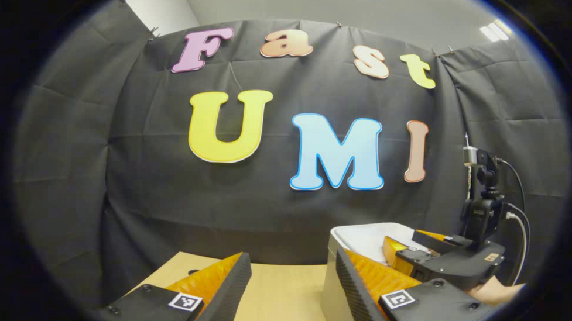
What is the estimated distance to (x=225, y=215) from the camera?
0.738m

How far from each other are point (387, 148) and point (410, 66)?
69.4 cm

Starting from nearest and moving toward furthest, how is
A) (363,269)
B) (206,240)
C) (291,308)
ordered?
(363,269)
(291,308)
(206,240)

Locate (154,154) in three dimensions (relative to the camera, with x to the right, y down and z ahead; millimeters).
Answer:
(-656, -45, 767)

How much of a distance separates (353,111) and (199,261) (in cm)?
106.4

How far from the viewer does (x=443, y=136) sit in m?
0.796

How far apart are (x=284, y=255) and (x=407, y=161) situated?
2.520 feet

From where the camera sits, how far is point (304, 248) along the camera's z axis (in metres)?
0.720

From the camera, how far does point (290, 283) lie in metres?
0.568

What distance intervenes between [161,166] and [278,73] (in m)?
0.757

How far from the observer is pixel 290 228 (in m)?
0.728

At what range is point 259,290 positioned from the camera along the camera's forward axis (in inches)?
20.06

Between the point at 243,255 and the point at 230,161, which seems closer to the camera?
the point at 243,255

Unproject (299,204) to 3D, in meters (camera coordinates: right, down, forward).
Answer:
(0.055, 0.204, 0.737)

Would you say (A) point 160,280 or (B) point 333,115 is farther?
(B) point 333,115

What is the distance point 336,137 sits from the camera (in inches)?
30.47

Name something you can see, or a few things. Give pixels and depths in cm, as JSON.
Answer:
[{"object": "bin", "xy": [335, 300], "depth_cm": 31.8}, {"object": "cloth wall", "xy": [163, 189], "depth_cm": 74.9}]

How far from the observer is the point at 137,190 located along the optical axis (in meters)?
0.745
